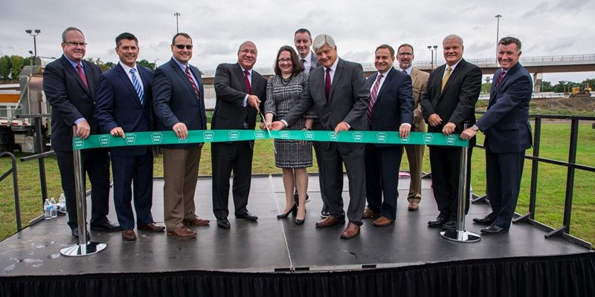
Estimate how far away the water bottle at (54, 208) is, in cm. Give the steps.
Edge pixels: (53, 197), (54, 217)
Actual span ~ 22.8 cm
Span in the image = sqrt((54 - 53)**2 + (217 - 197)**2) = 20 px
Focal length ~ 400 px
Depth = focal length * actual span / span in the image = 400 * 22.8 / 20 = 456.0 cm
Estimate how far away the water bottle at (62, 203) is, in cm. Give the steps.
Edge pixels: (61, 193), (62, 213)
Actual span ~ 24.1 cm
Span in the image = sqrt((62 - 61)**2 + (213 - 193)**2) = 20 px
Depth = focal length * actual span / span in the image = 400 * 24.1 / 20 = 482.0 cm
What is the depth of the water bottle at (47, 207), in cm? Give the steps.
Edge pixels: (47, 198), (47, 219)
Actual span ~ 23.4 cm
Span in the image = 219 - 198 = 21 px
Depth = focal length * actual span / span in the image = 400 * 23.4 / 21 = 445.7 cm
